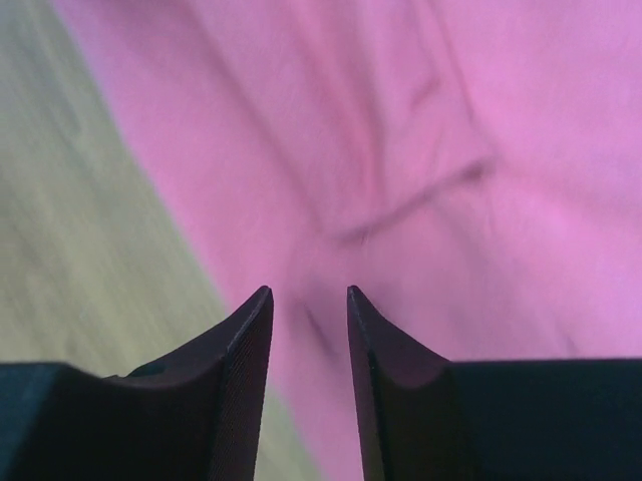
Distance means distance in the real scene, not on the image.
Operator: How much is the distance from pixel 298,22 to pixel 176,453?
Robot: 6.6 inches
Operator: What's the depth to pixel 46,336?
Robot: 8.5 inches
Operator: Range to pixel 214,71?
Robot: 7.1 inches
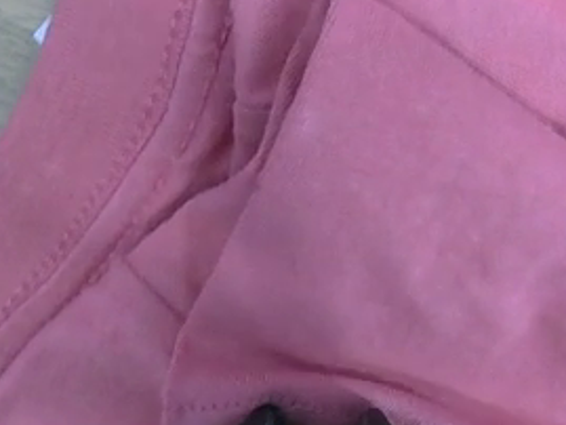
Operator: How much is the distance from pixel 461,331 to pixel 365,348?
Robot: 0.7 inches
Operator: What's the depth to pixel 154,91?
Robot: 5.8 inches
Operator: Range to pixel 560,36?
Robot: 5.7 inches
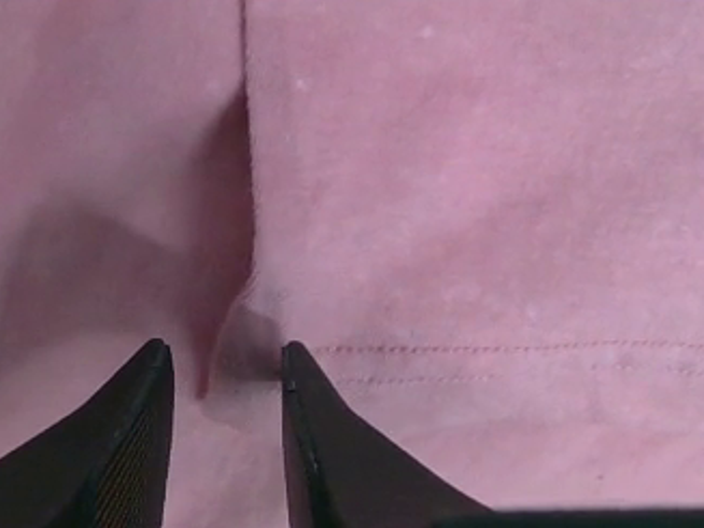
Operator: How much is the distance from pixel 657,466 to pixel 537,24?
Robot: 4.3 inches
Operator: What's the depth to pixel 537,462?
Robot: 7.7 inches
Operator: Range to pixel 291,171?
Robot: 5.9 inches
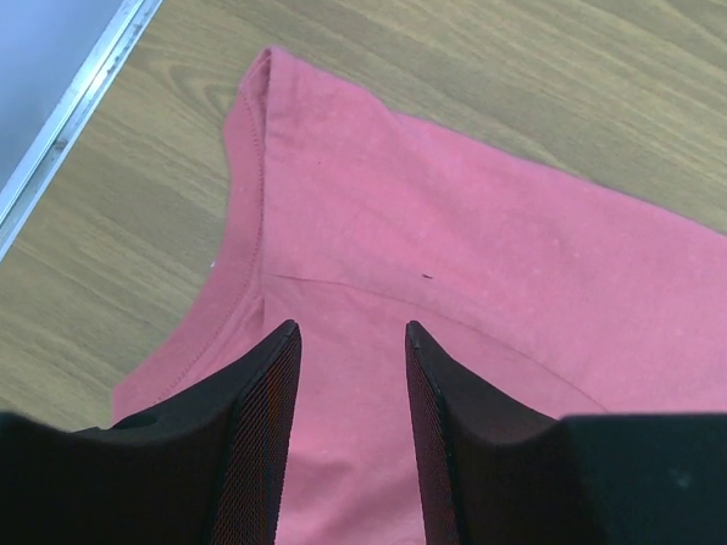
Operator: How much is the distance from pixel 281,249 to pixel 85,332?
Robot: 4.5 inches
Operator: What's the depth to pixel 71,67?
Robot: 11.1 inches
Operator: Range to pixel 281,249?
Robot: 10.0 inches
